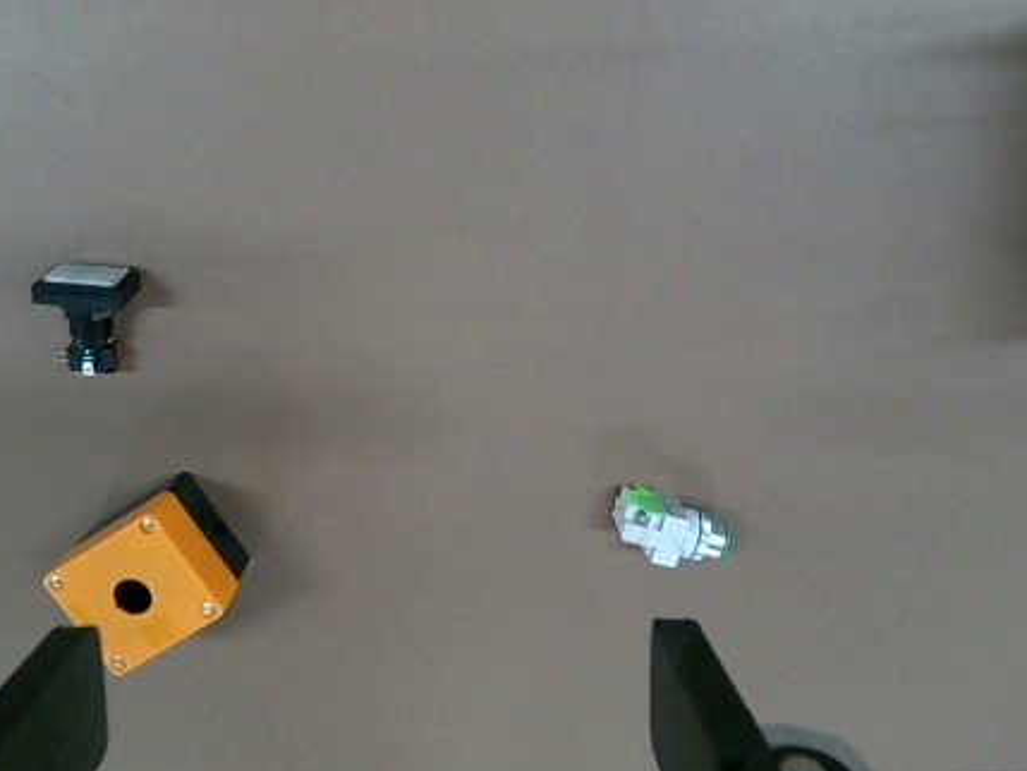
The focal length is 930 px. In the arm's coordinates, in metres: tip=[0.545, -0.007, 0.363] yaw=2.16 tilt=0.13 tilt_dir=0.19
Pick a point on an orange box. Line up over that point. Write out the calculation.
Orange box: pixel (154, 575)
Going straight down, the gripper lands at: (456, 263)
Gap right in the image ≈ -0.165 m
Gap up in the image ≈ -0.158 m
Image right, in the arm's axes = (cos(yaw), sin(yaw)) = (cos(2.16), sin(2.16)) = (-0.556, 0.831)
Image up, in the arm's axes = (-sin(yaw), cos(yaw)) = (-0.831, -0.556)
Move = gap right · image right + gap up · image up = -0.165 · (-0.556, 0.831) + (-0.158) · (-0.831, -0.556) = (0.223, -0.049) m
New position = tip + move = (0.545, -0.007) + (0.223, -0.049) = (0.768, -0.056) m
Length of the move = √(0.223² + (-0.049)²) = 0.228 m
Lined up to begin with (within 0.02 m)? 0.228 ≥ 0.02, so no
